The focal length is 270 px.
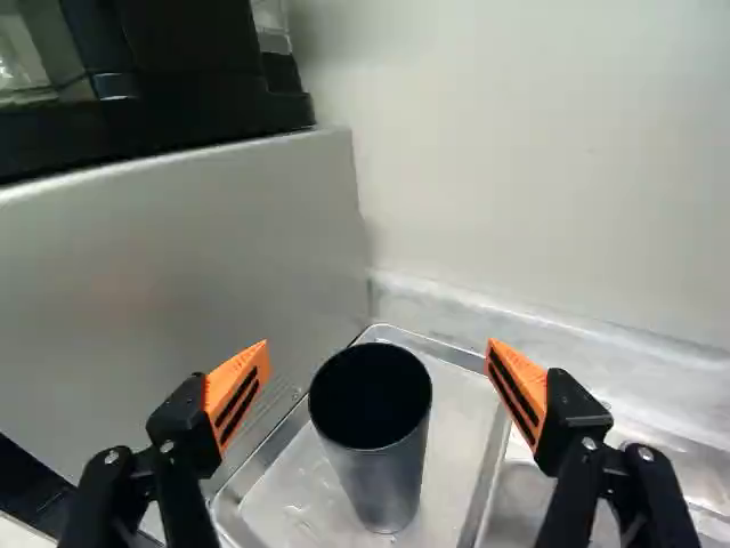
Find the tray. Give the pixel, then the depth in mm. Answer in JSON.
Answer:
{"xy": [457, 428], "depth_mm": 337}

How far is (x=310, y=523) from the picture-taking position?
266mm

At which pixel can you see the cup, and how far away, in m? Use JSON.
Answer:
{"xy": [382, 486], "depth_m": 0.197}

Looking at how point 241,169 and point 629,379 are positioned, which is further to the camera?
point 629,379

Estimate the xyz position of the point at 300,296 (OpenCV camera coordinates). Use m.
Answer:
(-0.085, 0.012, 0.311)

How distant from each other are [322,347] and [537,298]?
11.87 inches

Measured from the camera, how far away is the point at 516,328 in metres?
0.381

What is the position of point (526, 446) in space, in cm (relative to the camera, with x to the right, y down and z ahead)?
(17.6, 18.7, 31.6)

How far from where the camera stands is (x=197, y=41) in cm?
20.0

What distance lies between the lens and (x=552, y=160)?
0.291 m

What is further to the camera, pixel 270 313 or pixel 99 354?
pixel 270 313

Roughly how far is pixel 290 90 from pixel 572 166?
309 mm

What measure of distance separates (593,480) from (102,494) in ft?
0.543

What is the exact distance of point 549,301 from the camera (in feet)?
1.200

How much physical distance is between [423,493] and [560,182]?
0.362m

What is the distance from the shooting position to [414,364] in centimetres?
21.6

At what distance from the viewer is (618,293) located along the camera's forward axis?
319mm

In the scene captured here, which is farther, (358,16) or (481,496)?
(358,16)

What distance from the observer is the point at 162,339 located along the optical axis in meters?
0.196
